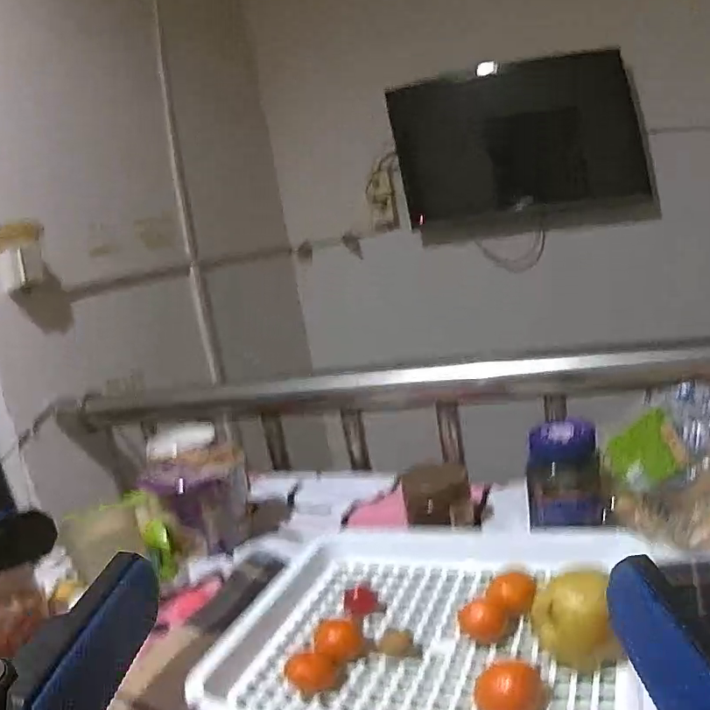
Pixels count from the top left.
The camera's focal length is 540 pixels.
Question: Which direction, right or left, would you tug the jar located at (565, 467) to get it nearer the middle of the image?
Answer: left

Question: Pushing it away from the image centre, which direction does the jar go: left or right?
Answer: right

